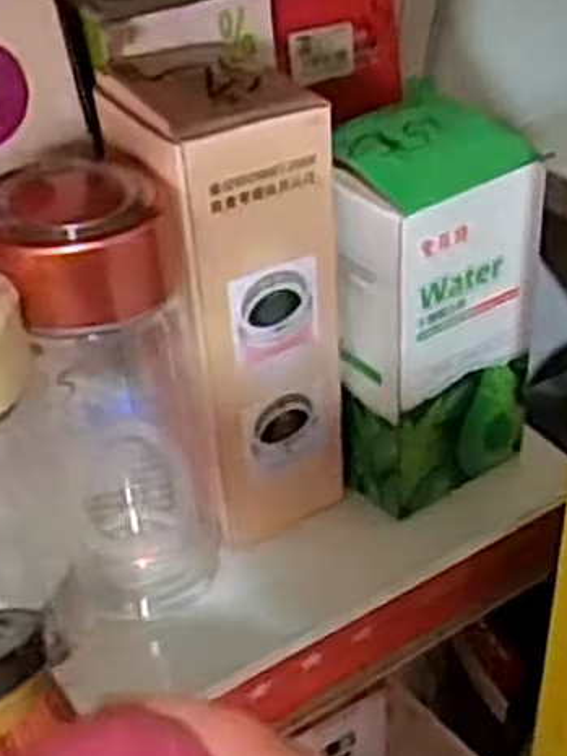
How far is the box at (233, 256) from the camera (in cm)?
47.8
